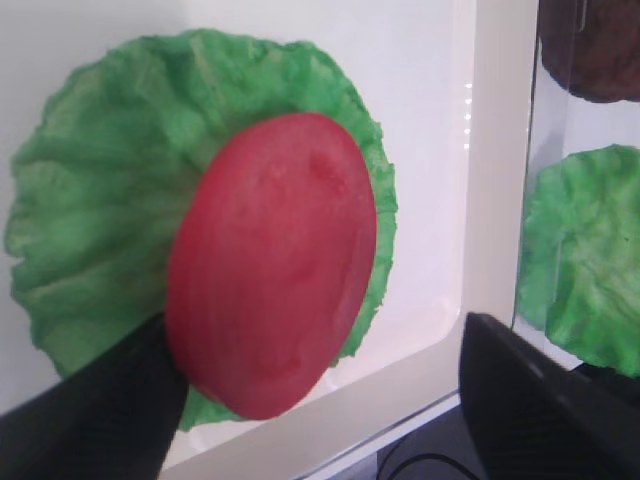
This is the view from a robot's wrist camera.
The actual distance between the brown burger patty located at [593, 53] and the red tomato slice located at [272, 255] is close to 0.173 metres.
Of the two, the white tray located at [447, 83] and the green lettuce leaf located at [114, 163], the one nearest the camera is the green lettuce leaf.
